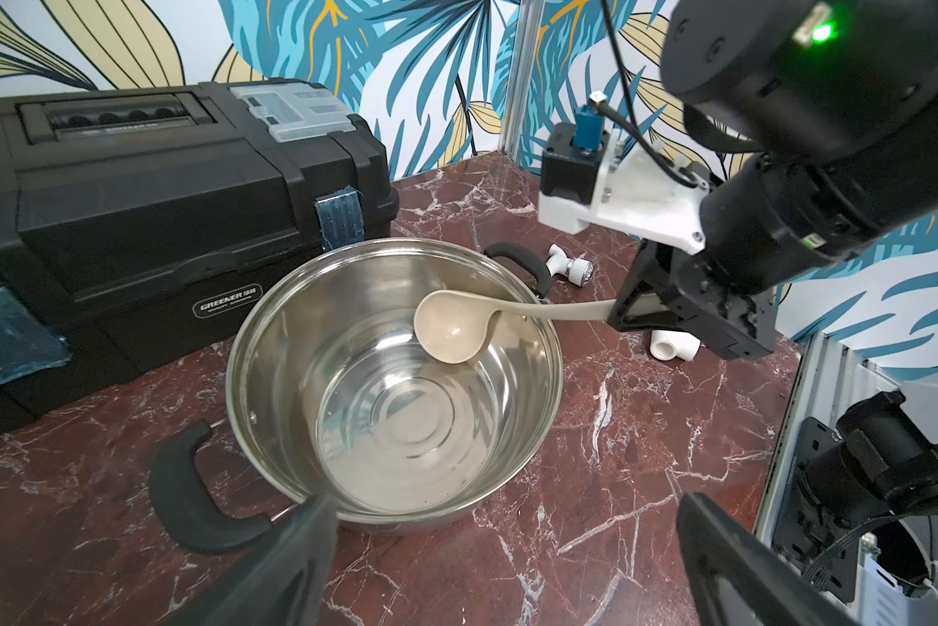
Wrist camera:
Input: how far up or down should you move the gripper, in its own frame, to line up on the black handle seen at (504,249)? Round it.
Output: down 4 centimeters
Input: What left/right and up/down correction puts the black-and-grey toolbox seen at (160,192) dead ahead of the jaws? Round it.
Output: left 27 centimeters, then up 3 centimeters
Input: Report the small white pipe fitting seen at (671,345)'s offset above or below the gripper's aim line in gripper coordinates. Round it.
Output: down 18 centimeters
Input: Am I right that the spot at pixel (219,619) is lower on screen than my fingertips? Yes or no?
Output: yes
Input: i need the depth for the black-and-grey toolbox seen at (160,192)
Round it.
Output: about 28 centimeters
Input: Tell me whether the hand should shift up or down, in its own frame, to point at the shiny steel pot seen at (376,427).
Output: down
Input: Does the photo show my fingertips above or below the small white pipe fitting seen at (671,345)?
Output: below
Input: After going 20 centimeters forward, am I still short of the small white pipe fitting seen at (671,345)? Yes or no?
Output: yes
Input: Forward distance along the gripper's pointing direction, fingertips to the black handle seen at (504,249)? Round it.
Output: about 32 centimeters
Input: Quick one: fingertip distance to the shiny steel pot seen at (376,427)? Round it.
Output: about 31 centimeters
